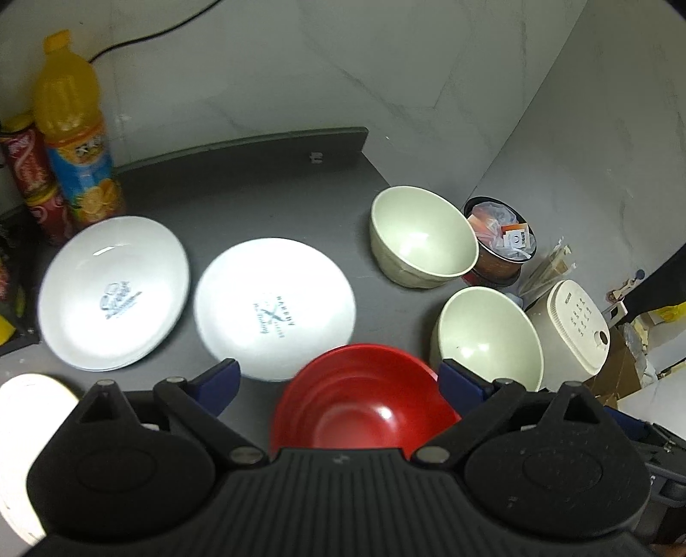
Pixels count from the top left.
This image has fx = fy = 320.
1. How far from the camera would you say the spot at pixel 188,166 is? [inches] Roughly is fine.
The depth is 16 in.
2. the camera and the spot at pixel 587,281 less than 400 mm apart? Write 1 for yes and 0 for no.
0
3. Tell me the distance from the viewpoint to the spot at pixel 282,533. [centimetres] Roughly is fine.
4 cm from the camera.
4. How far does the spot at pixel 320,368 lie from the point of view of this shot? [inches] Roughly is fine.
Around 11 in.
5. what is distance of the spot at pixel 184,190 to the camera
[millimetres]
420 mm, roughly.
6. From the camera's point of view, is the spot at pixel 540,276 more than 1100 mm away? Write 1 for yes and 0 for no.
0
